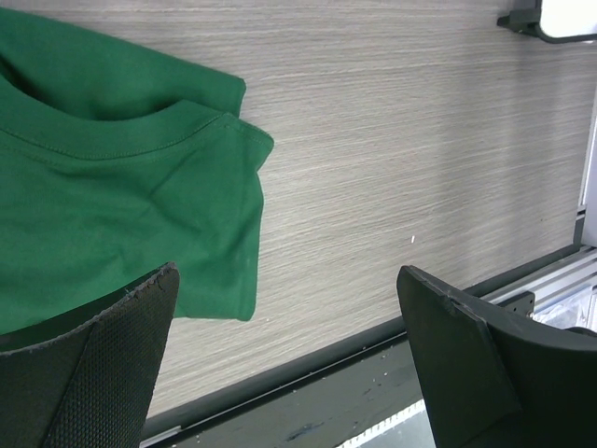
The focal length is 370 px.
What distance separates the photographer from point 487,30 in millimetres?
406

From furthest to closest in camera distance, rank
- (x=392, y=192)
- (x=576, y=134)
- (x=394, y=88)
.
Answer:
(x=576, y=134) > (x=392, y=192) > (x=394, y=88)

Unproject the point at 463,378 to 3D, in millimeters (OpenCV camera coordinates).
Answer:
(43, 40, 95)

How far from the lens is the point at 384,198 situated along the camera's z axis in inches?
15.55

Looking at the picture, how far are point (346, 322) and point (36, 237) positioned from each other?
0.998ft

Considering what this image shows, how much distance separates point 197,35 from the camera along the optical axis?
0.275m

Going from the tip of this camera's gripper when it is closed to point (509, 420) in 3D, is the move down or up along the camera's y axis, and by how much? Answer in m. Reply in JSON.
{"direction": "down", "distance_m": 0.022}

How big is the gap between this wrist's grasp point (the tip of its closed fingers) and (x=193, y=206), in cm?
14.2

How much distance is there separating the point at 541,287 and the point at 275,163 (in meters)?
0.513

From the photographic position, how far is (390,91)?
36.6 centimetres

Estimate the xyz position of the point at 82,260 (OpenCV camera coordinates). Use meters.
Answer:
(-0.144, 0.023, 0.241)

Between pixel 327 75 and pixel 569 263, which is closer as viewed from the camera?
pixel 327 75

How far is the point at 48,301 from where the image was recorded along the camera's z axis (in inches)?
9.08

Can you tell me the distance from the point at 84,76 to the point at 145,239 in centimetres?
10.7

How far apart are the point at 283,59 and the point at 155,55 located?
0.108 m

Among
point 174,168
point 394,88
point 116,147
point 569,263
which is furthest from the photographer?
point 569,263

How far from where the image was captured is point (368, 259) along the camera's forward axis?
1.332 feet

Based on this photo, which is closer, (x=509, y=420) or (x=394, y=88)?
(x=509, y=420)

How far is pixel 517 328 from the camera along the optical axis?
0.081 metres

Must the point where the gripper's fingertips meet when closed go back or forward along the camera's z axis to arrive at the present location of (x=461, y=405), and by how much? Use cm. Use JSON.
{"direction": "back", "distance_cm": 5.4}

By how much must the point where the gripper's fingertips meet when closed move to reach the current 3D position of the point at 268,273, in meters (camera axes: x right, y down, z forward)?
(-0.027, 0.028, 0.202)

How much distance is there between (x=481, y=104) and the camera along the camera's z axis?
0.429 metres

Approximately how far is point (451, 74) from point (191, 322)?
1.215 ft

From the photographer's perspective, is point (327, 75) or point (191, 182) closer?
point (191, 182)

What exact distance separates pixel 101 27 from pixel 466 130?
37.8cm

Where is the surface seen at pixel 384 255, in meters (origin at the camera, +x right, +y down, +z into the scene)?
(0.096, 0.033, 0.415)

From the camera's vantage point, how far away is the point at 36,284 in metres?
0.227
